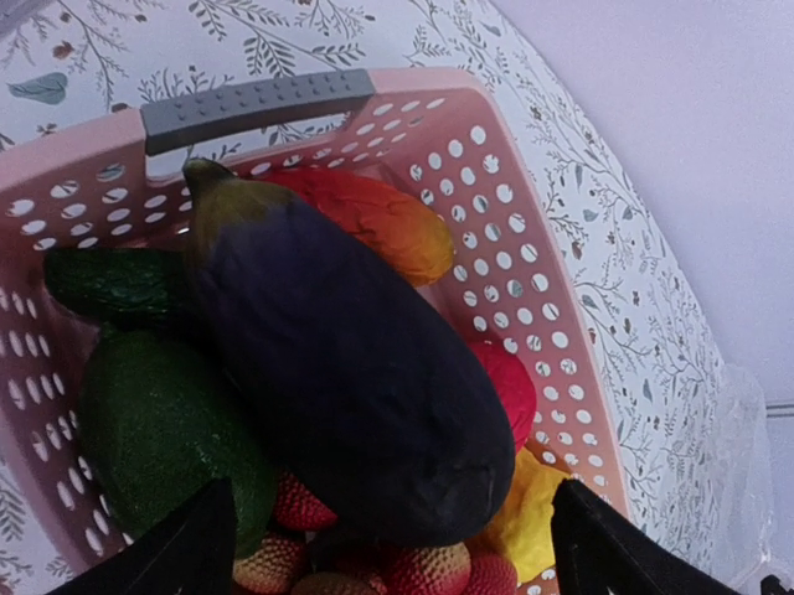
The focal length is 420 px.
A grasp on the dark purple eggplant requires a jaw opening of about 5.8 centimetres.
